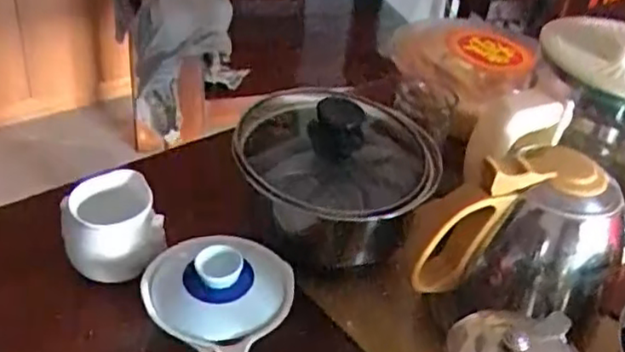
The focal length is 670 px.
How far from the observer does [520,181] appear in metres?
0.433

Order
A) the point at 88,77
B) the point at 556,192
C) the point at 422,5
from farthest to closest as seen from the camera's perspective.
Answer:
1. the point at 422,5
2. the point at 88,77
3. the point at 556,192

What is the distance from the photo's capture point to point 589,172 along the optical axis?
44.2cm

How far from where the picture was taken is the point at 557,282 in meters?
0.459

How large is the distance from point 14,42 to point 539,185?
3.568ft

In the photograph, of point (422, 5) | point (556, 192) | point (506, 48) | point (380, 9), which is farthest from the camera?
point (422, 5)

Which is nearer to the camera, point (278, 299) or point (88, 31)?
point (278, 299)

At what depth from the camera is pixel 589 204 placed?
0.441 meters

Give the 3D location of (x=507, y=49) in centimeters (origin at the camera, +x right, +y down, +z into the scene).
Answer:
(23.5, -15.2, 79.8)

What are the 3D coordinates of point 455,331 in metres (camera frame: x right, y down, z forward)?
(0.087, 0.095, 0.403)

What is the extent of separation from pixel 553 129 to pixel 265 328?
0.917 ft

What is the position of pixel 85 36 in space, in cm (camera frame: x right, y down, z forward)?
(-42.5, -26.2, 126.7)

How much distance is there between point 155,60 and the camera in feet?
4.248

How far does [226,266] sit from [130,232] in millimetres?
80

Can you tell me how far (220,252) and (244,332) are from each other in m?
0.058

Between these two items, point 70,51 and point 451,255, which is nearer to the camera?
point 451,255

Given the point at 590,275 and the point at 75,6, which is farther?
the point at 75,6

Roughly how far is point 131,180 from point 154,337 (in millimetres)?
133

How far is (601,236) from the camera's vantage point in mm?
441

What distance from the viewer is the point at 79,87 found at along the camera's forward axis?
1.596m

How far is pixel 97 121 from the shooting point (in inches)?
65.44

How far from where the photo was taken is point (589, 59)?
0.562 meters

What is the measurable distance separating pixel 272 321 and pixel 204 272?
2.24 inches
